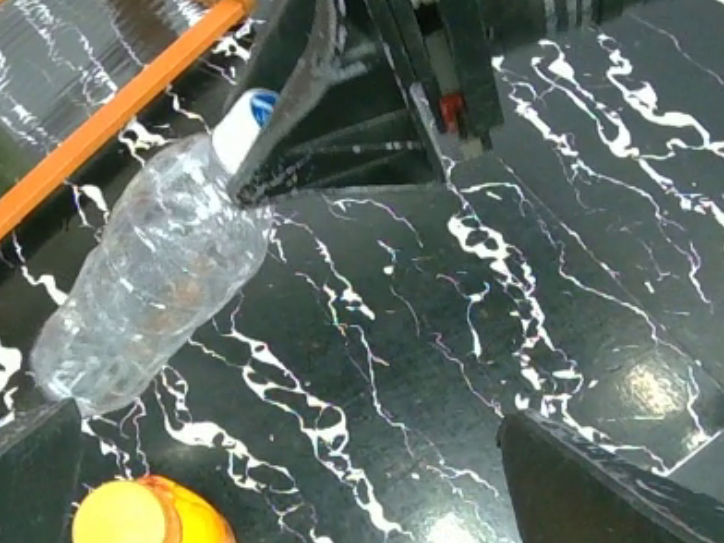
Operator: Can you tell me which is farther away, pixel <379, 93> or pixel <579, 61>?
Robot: pixel <579, 61>
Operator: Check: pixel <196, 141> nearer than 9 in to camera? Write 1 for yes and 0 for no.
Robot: 0
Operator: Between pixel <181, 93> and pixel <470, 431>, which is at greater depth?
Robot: pixel <181, 93>
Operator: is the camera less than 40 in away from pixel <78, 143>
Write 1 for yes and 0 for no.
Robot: 1
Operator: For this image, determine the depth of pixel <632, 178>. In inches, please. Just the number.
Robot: 19.9
